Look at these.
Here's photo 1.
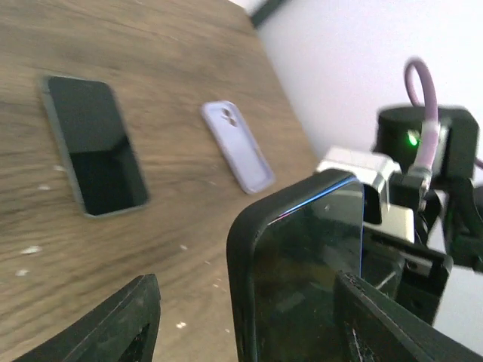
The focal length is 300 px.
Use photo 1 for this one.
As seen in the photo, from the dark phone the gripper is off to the right.
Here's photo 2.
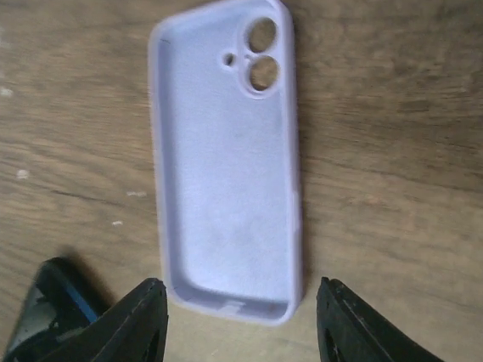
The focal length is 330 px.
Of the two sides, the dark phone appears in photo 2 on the left.
